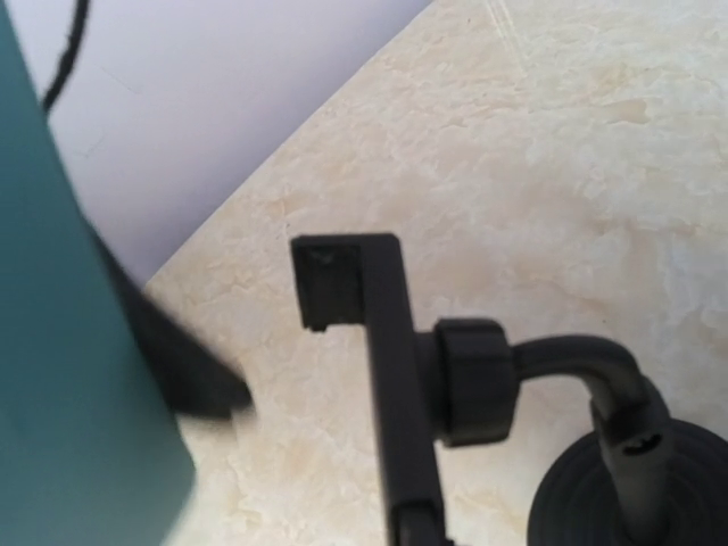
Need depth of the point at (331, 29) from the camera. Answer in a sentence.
From where the picture was taken, the point at (331, 29) is about 64.9 centimeters away.
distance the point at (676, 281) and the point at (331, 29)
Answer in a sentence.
In the real scene, the point at (676, 281) and the point at (331, 29) are separated by 49.8 centimeters, point to point.
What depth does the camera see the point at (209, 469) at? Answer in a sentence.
In camera coordinates, the point at (209, 469) has a depth of 40.2 centimeters.
